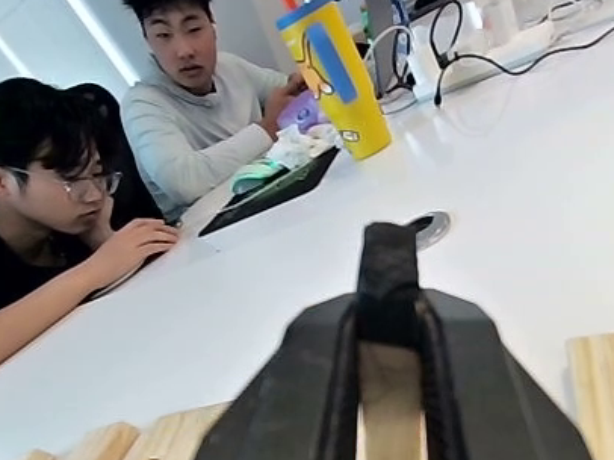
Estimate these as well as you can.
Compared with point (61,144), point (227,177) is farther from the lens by 269 mm.
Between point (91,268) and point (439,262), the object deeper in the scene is point (91,268).
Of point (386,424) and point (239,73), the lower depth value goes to point (386,424).
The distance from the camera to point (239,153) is 1148 mm.
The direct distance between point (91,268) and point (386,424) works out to 802 mm.
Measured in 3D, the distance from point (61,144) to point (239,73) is 741 mm.
